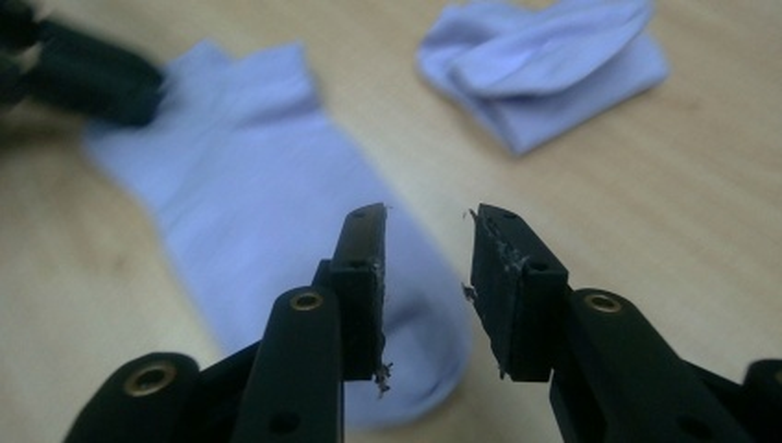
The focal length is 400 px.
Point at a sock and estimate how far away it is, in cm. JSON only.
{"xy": [248, 178], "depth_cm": 15.9}
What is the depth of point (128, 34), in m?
0.20
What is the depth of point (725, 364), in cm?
13.3
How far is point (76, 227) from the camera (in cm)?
15.5
